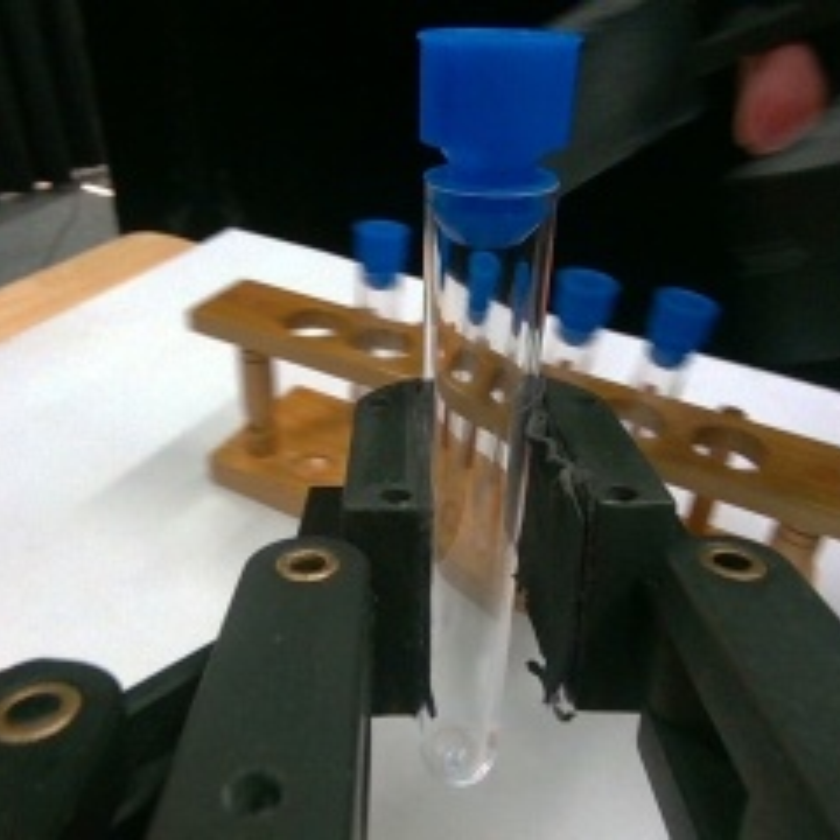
### Which side should I shove the blue cap at pixel (684, 309) from, left or right, so it slides out of the frame across the more distant side edge?
Right

### If this photo were mirrored left to right, would the blue cap at pixel (684, 309) end up on the left half?
Yes

